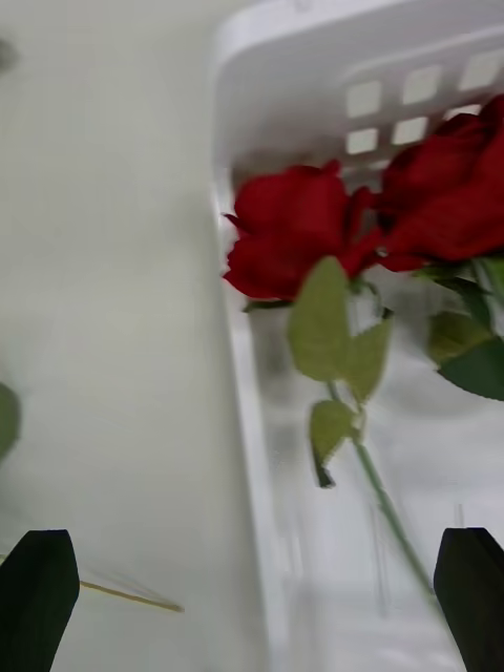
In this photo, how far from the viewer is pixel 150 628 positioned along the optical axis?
30.7cm

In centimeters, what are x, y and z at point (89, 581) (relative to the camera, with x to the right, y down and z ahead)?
(-12.2, 18.9, 31.7)

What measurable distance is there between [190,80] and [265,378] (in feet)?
0.69

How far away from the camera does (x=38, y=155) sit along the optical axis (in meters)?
0.31

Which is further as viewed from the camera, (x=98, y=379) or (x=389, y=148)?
(x=98, y=379)

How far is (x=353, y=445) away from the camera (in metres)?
0.26

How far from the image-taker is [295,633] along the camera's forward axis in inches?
10.30

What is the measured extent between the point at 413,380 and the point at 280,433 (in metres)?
0.09

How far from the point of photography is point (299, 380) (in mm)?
261

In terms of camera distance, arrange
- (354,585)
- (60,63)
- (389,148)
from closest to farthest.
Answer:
(389,148)
(354,585)
(60,63)

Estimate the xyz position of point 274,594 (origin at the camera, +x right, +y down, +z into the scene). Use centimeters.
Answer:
(1.6, 15.2, 24.2)

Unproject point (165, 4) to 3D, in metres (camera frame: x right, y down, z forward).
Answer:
(-0.056, -0.230, 0.282)

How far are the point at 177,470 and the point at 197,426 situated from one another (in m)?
0.04

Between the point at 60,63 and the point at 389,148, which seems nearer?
the point at 389,148

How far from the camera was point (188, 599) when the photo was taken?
0.30 meters

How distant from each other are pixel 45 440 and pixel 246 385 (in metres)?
0.18

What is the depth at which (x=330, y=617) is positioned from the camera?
263 millimetres

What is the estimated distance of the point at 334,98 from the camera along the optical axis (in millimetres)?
188

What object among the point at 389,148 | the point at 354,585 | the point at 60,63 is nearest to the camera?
the point at 389,148

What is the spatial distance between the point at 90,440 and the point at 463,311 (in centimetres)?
27.0

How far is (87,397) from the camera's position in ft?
1.02

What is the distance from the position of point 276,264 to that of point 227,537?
202mm

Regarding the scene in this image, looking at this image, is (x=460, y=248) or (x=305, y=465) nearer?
(x=460, y=248)
